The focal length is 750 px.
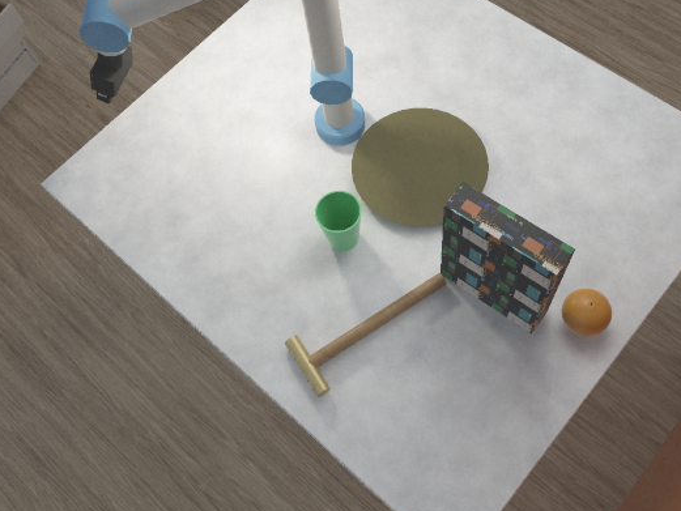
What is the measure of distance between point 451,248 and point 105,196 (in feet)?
2.326

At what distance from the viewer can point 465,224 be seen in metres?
1.117

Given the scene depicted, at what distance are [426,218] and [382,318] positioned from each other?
21.1cm

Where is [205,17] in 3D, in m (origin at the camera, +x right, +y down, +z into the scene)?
(-0.504, -0.889, 2.777)

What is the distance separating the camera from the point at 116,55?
4.171 ft

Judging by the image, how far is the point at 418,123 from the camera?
58.32 inches

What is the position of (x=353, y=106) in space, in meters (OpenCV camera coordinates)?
(0.026, -0.296, 1.484)

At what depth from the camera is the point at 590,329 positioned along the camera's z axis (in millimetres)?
1242

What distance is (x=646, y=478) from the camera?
6.205 feet

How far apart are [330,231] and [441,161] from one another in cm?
29.7

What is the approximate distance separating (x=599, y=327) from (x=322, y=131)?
628 millimetres

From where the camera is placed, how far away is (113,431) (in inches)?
86.44

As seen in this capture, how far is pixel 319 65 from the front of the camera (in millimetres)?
1291

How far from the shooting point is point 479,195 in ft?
3.665

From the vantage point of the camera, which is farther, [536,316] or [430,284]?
[430,284]
